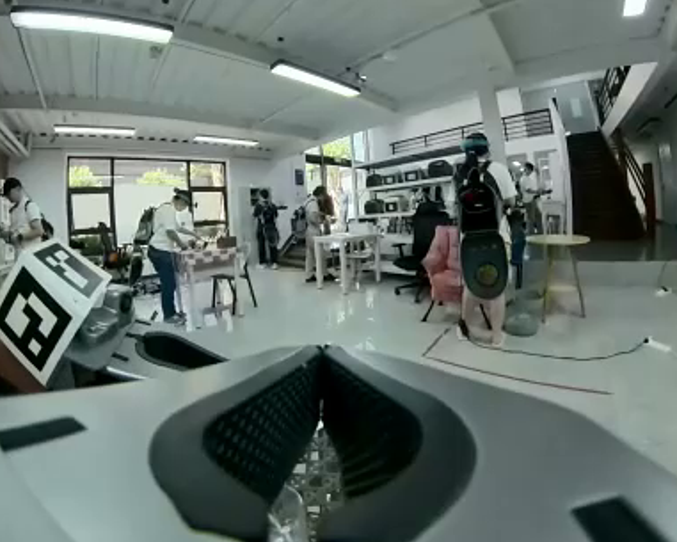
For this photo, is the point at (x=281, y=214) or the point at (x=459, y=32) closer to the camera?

point at (x=459, y=32)

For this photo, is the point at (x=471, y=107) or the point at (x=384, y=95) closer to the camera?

point at (x=384, y=95)

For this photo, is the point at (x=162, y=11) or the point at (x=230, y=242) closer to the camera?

point at (x=162, y=11)

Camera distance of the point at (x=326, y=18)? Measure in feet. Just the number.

5.6

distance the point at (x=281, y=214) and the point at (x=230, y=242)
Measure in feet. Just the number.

7.9

